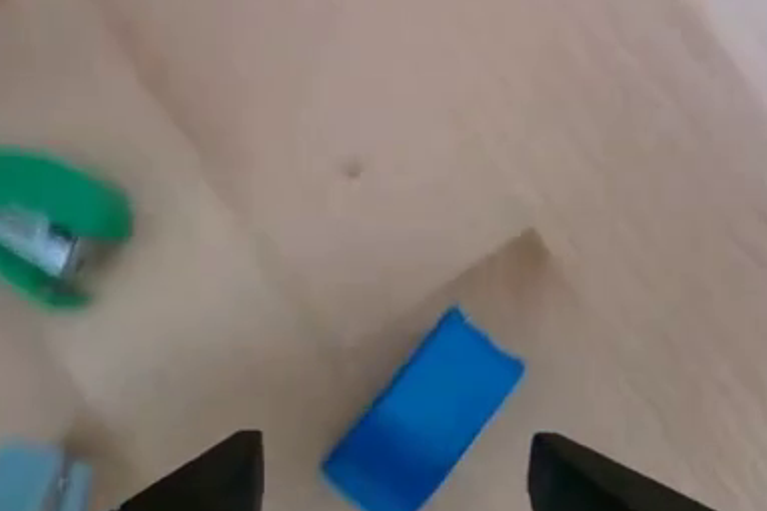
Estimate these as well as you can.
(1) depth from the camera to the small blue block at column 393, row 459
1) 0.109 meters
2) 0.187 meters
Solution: 1) 0.109 meters
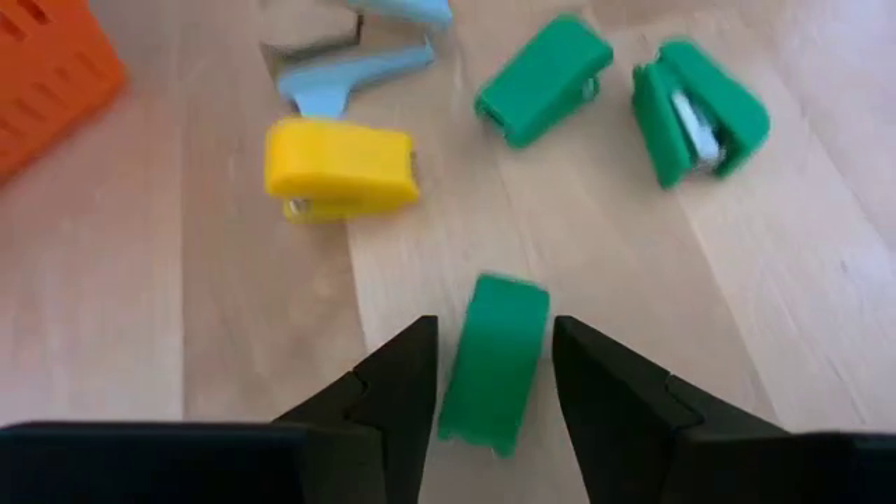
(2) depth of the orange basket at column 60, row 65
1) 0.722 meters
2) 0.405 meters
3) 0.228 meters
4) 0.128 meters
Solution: 4) 0.128 meters
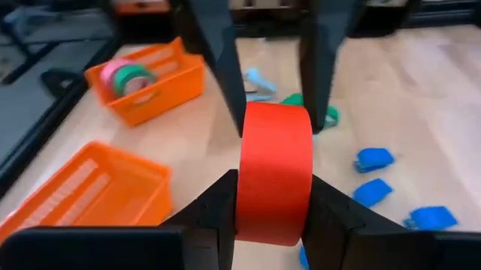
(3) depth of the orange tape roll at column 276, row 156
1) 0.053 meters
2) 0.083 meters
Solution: 2) 0.083 meters
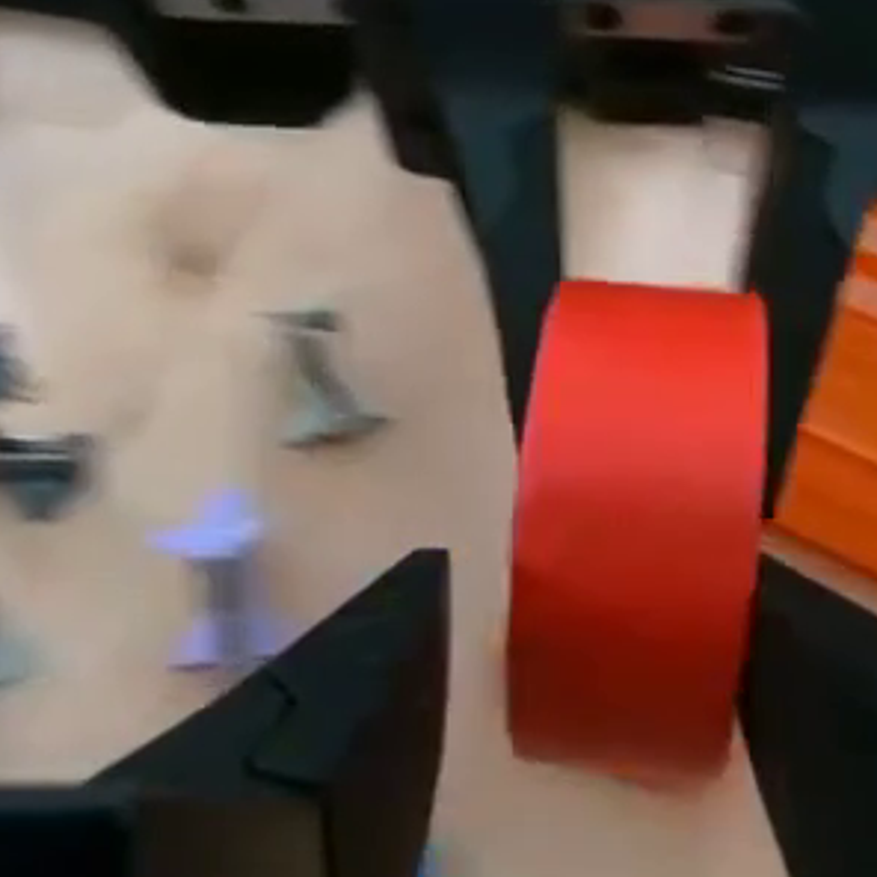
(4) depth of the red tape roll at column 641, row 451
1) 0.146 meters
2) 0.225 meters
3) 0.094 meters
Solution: 3) 0.094 meters
